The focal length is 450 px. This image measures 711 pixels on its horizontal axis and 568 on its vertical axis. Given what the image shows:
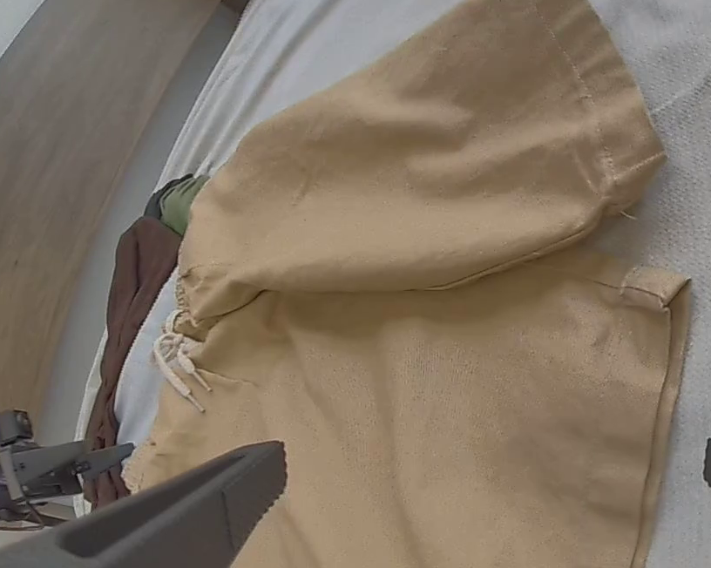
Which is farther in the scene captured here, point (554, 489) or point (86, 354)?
point (86, 354)

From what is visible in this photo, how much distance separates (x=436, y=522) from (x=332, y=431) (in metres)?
0.084

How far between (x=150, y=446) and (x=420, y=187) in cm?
35.3

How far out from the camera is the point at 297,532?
250 mm

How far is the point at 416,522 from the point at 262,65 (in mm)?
718

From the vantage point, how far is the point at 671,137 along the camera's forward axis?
13.3 cm

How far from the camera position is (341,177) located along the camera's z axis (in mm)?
289

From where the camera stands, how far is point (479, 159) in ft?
0.633

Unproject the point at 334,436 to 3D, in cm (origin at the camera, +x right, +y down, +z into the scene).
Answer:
(-1.3, 7.9, 23.7)

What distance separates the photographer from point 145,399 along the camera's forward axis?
20.20 inches

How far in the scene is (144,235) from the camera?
0.616 metres

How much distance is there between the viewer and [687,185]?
0.409ft

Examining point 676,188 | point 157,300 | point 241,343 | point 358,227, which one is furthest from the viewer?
point 157,300

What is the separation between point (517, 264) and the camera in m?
0.174

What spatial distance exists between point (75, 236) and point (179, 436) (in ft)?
2.553

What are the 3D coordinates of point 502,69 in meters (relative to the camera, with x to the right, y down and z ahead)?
(0.066, -0.101, 0.190)

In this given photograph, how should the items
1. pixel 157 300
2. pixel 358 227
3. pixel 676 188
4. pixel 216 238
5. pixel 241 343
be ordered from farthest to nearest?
pixel 157 300
pixel 216 238
pixel 241 343
pixel 358 227
pixel 676 188

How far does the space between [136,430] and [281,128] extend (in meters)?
0.382

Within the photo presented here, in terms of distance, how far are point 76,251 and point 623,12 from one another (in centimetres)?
109.3

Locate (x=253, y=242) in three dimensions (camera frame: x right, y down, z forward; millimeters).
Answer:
(-79, -30, 356)

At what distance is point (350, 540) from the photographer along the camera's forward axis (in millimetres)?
208

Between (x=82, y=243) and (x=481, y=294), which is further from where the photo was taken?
(x=82, y=243)
